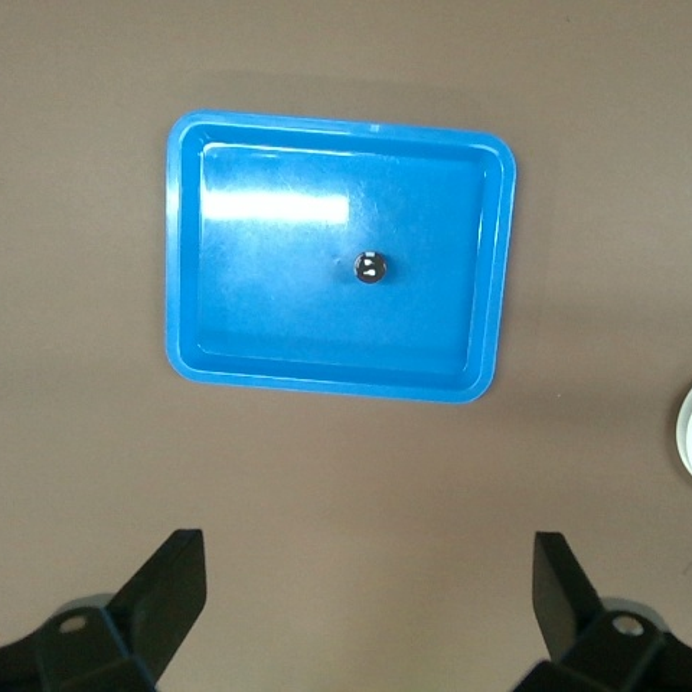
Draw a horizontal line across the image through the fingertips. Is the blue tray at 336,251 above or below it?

above

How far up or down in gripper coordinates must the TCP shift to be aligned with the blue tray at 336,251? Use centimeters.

12.9 cm up

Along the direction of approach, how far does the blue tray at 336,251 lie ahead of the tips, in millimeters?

418 mm

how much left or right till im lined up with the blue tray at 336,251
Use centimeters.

5.9 cm to the left

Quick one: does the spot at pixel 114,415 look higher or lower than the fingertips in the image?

higher

